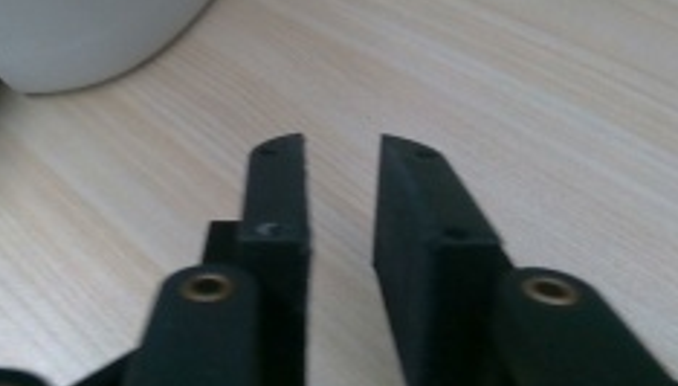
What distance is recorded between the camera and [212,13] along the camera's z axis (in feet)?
0.617

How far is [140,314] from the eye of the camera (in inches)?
5.71

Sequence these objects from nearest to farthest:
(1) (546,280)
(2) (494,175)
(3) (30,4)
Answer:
(1) (546,280) < (3) (30,4) < (2) (494,175)

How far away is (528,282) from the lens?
7.5cm

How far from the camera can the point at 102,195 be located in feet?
0.529

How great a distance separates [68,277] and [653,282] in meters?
0.135

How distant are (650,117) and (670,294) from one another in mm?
47

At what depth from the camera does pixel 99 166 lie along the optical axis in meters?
0.165

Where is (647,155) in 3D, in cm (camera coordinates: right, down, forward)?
(7.5, -1.0, 16.2)

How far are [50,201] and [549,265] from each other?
4.91 inches

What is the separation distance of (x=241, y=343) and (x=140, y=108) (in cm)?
12.4

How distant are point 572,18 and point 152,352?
161 mm

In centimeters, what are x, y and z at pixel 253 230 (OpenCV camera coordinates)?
(-1.1, 0.5, 8.0)

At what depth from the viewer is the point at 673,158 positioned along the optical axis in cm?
16.2

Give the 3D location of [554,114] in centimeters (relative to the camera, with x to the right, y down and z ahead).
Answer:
(5.5, -2.1, 16.8)

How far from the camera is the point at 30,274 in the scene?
0.499ft

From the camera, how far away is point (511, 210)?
6.17 inches

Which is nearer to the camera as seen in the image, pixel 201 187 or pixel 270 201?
pixel 270 201

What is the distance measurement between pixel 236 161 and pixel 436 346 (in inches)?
3.78

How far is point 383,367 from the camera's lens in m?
0.141

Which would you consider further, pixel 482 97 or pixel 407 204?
pixel 482 97

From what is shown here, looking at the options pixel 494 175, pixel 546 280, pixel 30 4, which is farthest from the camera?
pixel 494 175

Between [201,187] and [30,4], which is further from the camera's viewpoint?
[201,187]
